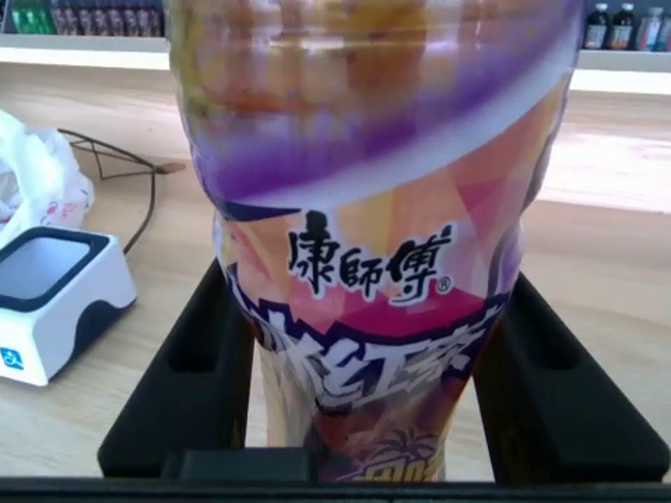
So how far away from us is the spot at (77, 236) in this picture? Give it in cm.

38.8 cm

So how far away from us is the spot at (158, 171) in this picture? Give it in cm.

69.3 cm

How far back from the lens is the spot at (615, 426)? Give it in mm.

70 mm

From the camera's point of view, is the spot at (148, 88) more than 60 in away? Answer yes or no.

No

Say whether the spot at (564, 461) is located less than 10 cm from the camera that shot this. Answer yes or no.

Yes

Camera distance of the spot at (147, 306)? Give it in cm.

41.4 cm

